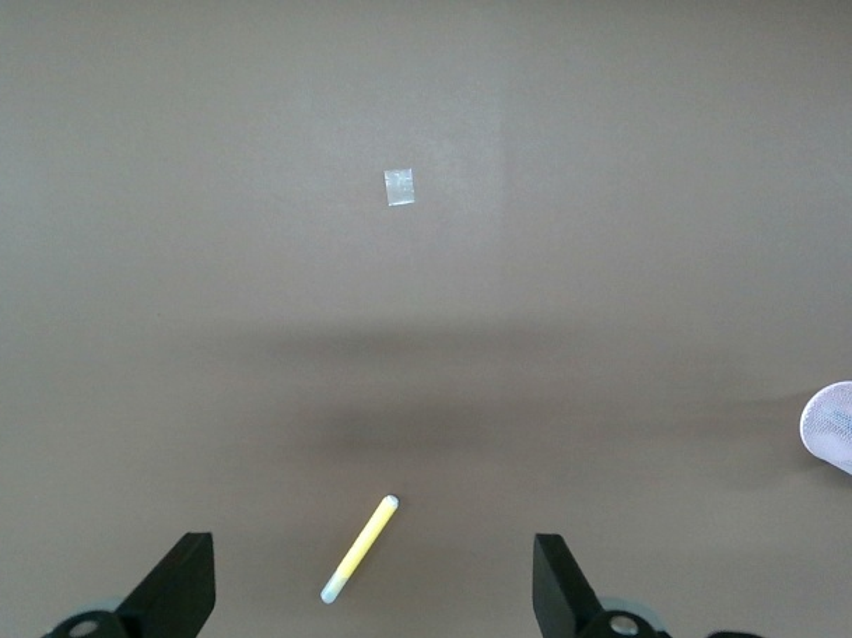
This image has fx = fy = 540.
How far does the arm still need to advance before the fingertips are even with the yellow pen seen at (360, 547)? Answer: Approximately 36 cm.
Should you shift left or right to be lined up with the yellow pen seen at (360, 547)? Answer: Left.
